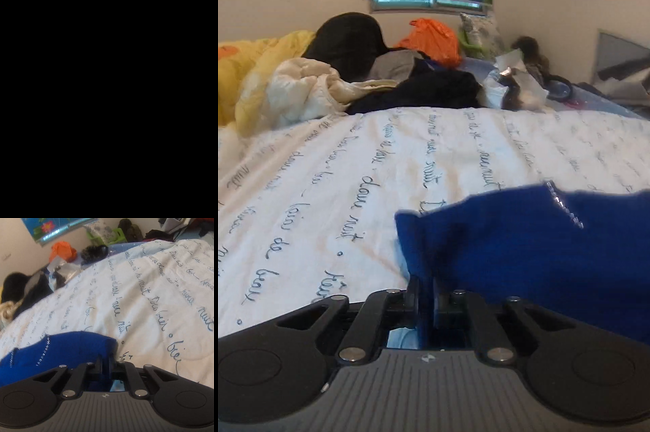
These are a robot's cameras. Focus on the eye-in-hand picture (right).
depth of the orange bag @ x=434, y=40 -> 104.8 centimeters
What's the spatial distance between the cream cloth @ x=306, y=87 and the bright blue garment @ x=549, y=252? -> 51.2 centimeters
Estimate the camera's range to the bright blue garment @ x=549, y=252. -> 16.9 centimeters
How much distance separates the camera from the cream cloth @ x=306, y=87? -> 41.4 centimeters
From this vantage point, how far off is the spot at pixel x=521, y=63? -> 55.0 centimeters
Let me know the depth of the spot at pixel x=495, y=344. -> 6.3 centimeters
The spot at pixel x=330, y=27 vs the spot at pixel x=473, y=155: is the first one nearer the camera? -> nope
